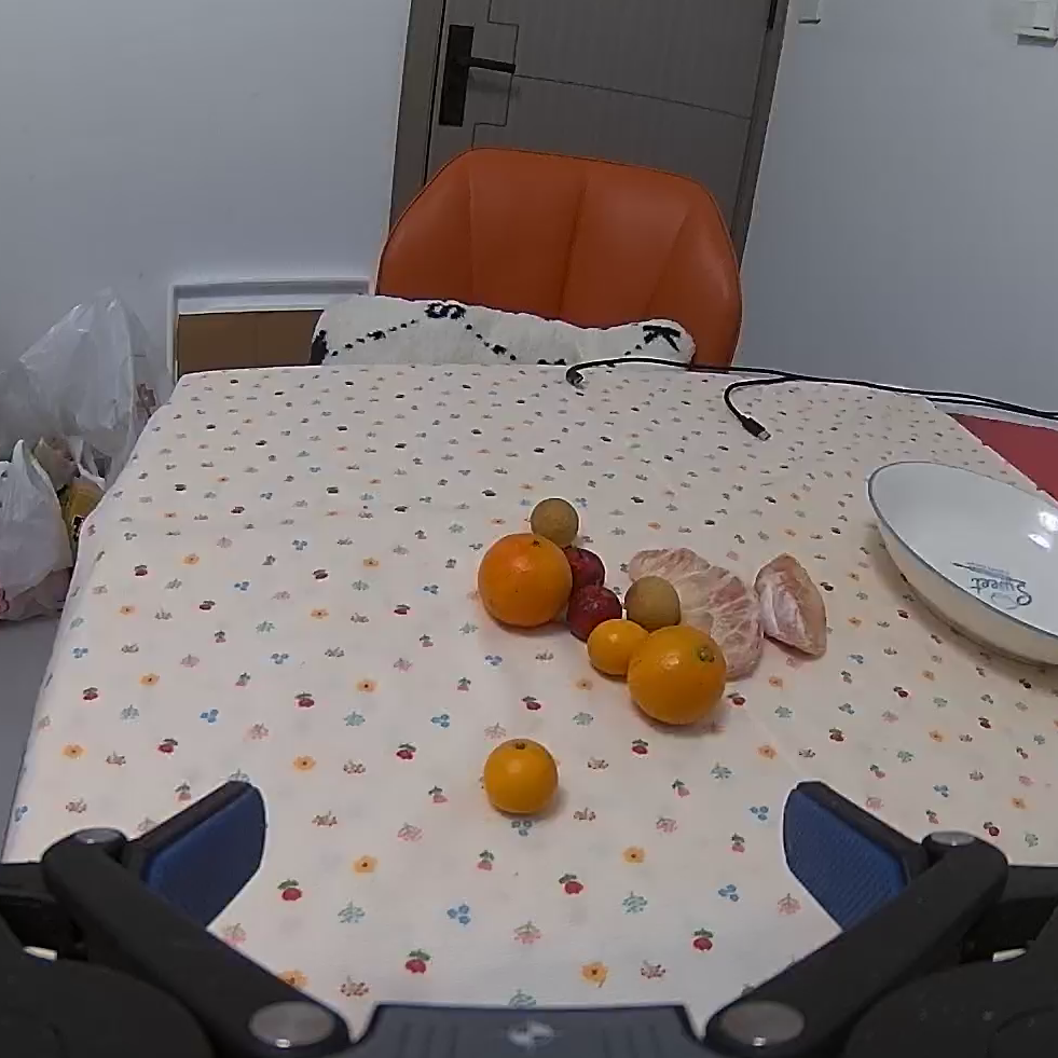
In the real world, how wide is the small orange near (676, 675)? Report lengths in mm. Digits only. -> 39
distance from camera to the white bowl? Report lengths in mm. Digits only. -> 470
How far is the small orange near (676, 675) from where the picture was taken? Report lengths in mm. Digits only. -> 300
